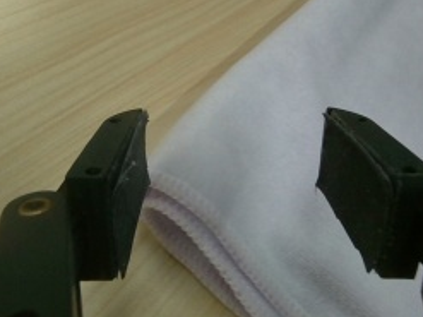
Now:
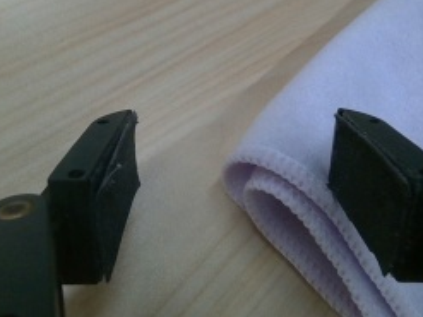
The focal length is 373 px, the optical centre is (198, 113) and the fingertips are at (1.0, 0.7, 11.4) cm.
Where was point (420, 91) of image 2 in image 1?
[300, 108]
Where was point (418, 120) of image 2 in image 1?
[298, 133]
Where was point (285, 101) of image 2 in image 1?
[182, 128]
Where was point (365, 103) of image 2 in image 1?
[253, 120]
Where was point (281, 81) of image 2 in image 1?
[183, 108]
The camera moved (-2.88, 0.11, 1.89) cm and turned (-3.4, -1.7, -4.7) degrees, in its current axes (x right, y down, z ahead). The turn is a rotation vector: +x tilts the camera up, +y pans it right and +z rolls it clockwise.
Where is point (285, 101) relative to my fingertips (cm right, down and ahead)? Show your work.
Match in image 1: (182, 128)
Lens distortion: small
Without the rotation = (182, 128) rotated by (3.4, 1.7, 4.7) degrees = (193, 105)
Shift in x = 193 - 285 = -92 px
Pixels from centre = 193 - 198 = -5 px
Depth = (focal length * move right - pixels from centre * move ahead) / shift = (373 * (-2.88) - (-5) * 1.89) / (-92) = (-1074.24 - (-9.45)) / (-92) = -1064.79 / (-92) = 11.6 cm
Right of the camera = (x - centre x) * depth / focal length = (285 - 198) * 11.6 / 373 = 2.7 cm
Down from the camera = (y - centre y) * depth / focal length = (101 - 113) * 11.6 / 373 = -0.4 cm
From the fingertips = (right, down, depth) - fingertips = (2.7, -0.4, 11.6) - (1.0, 0.7, 11.4) = (1.7, -1.1, 0.2) cm
Between the fingers? maybe
